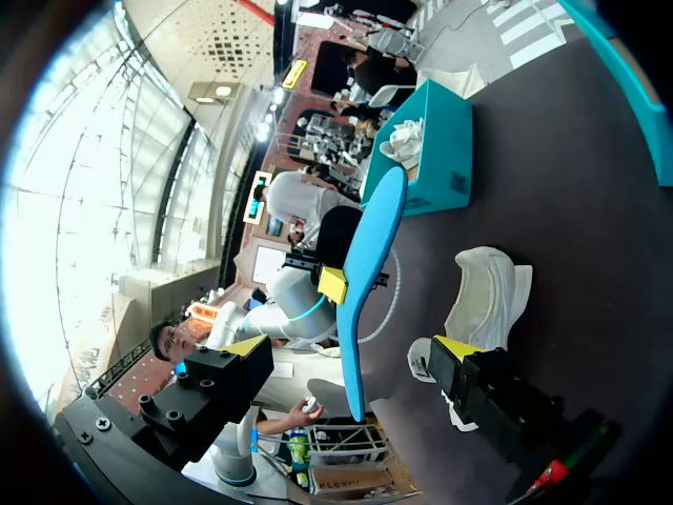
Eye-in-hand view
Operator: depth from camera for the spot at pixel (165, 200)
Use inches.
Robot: 162 inches.
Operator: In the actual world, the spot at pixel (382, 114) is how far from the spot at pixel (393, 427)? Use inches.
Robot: 194 inches.
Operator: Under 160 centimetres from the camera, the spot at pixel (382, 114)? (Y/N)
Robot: N.
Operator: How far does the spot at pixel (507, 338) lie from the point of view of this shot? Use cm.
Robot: 26 centimetres.
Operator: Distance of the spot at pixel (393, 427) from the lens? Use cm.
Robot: 48 centimetres.
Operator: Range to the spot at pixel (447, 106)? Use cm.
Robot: 39 centimetres.
